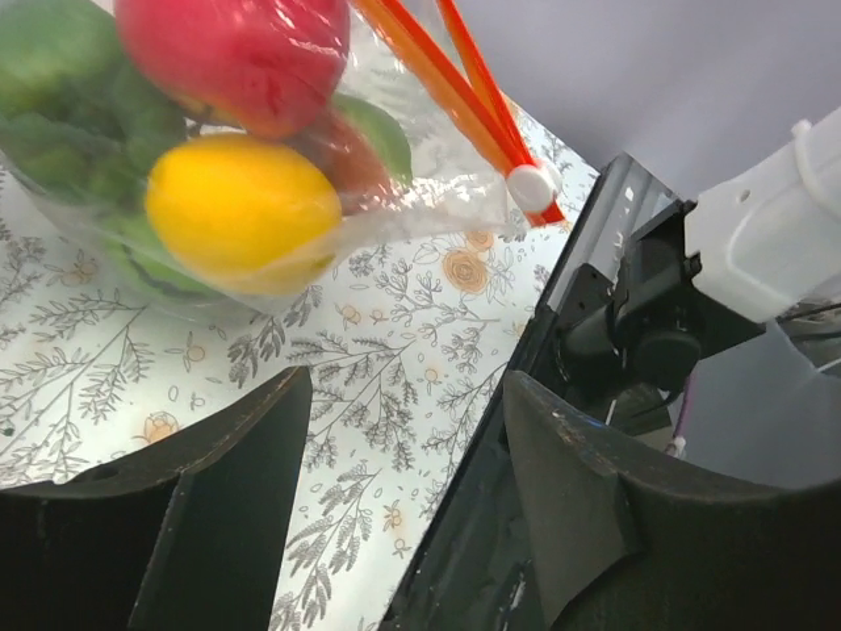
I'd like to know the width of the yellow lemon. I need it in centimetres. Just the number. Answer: 7.0
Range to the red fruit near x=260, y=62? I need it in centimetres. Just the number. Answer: 17.8
